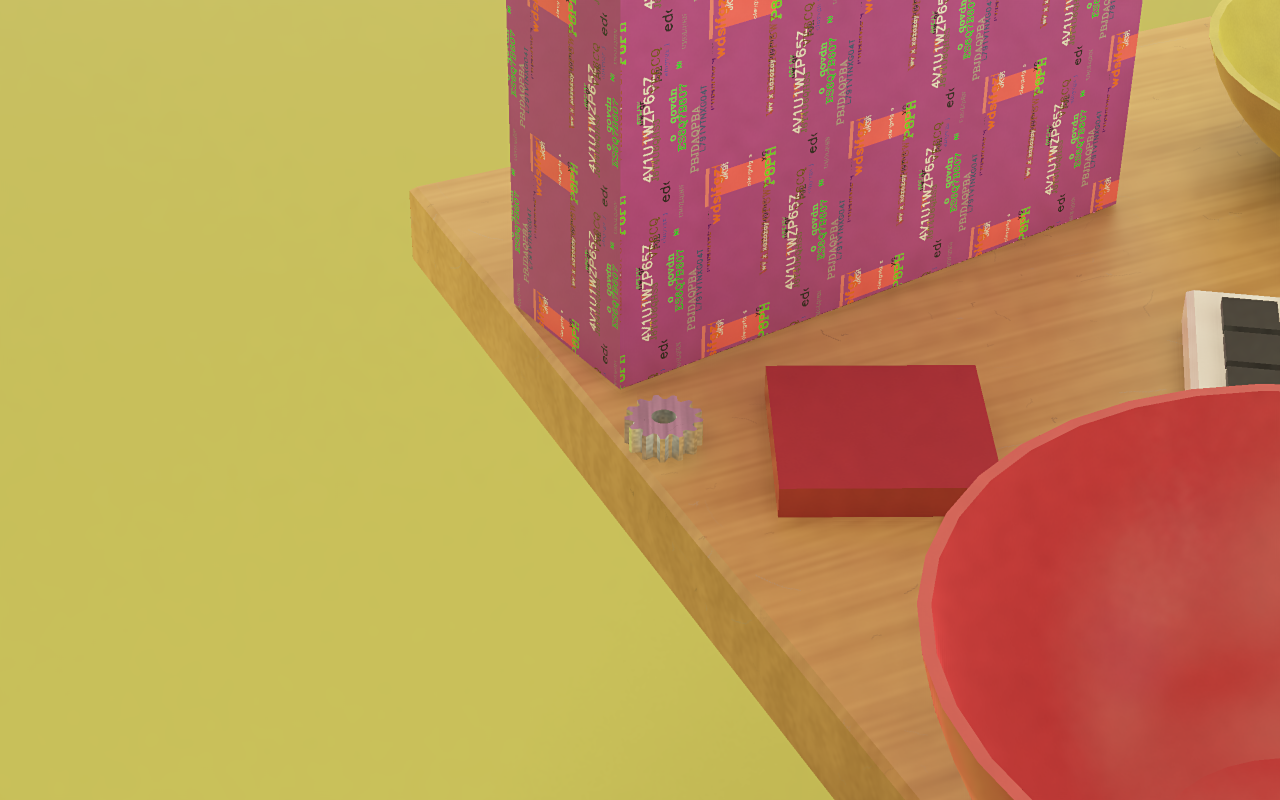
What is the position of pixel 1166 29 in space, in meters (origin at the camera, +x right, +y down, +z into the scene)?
(0.196, -0.138, 0.909)

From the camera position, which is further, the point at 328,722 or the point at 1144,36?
the point at 328,722

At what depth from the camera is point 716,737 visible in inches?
65.36

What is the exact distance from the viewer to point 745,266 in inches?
27.89

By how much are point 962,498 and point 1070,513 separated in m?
0.040

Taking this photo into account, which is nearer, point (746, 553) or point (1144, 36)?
point (746, 553)

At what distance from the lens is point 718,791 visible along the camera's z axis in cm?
161.6

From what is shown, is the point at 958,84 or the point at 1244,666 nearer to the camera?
the point at 1244,666

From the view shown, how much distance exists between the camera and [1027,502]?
0.557 m

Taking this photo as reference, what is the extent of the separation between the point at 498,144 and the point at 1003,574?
6.106 ft

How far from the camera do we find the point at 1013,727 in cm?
54.1

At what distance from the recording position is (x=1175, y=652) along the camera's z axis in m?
0.578

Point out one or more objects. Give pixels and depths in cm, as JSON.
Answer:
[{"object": "tile", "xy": [875, 438], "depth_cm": 66.7}]

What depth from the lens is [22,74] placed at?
249.8 cm

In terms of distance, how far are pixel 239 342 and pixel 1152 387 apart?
1453 millimetres

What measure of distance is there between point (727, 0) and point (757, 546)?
147mm

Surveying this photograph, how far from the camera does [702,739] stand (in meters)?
1.658

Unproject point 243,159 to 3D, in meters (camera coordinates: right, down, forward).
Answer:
(-0.382, -0.232, 2.348)
